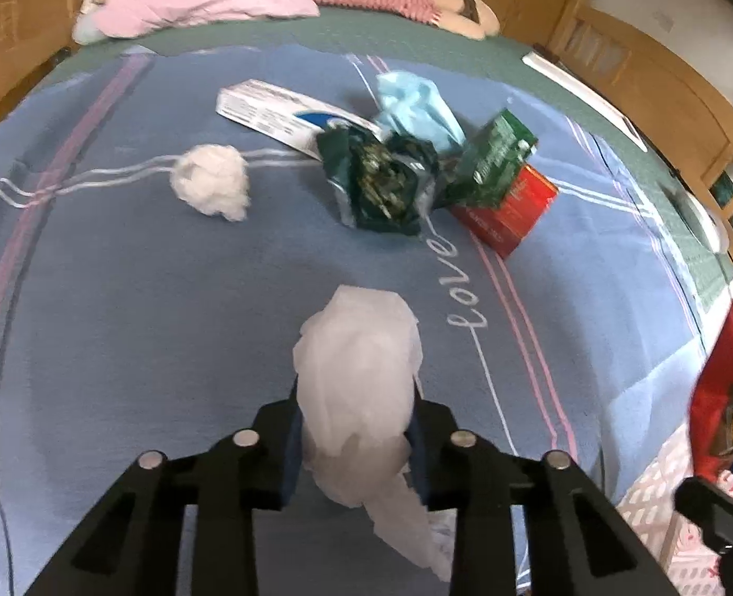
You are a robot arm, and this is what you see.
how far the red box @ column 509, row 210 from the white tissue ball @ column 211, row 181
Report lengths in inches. 7.4in
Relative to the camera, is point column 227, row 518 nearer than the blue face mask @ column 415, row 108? Yes
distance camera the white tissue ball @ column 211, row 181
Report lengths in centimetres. 14.8cm
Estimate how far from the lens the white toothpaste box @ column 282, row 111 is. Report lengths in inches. 8.1in
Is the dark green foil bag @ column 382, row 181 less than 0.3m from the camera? Yes
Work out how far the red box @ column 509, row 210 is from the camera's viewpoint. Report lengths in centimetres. 20.2cm
